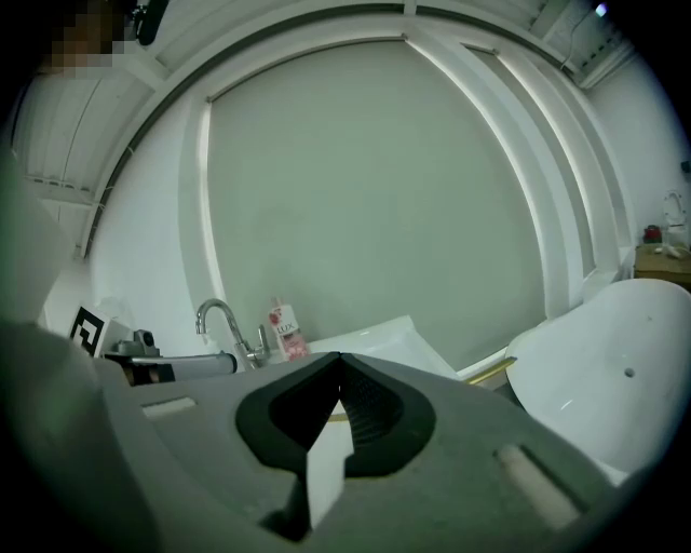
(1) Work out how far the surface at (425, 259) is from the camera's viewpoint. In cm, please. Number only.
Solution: 54.6
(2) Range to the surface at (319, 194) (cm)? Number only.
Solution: 57.8
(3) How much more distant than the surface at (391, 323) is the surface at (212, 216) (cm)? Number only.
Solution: 19.3
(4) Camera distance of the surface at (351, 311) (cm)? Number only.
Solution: 58.5
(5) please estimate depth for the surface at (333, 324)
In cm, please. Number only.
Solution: 59.6
